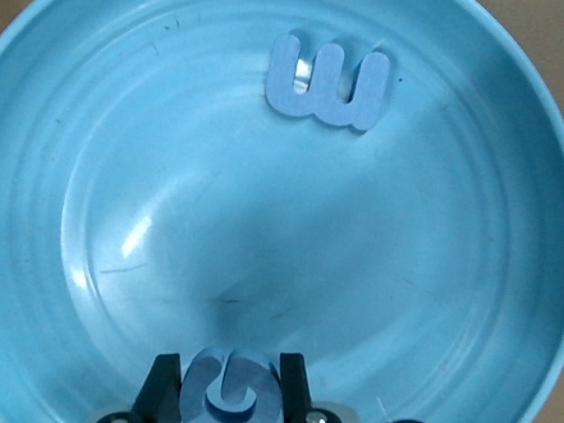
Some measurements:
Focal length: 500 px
Which is the more faraway one, pixel (x=370, y=335) or pixel (x=486, y=119)? Pixel (x=370, y=335).
If I'm looking through this camera, how far away is pixel (x=554, y=244)? Around 15.2 cm.
Estimate the camera's range to the round blue letter at (x=229, y=392). Around 14.6 cm.
Is pixel (x=513, y=206) or is pixel (x=143, y=377) the farther one from the camera? Pixel (x=143, y=377).
Can you tell how far pixel (x=143, y=67) is from the camera? Around 15.8 cm.
What's the camera's distance to pixel (x=292, y=274)? Around 17.5 cm.
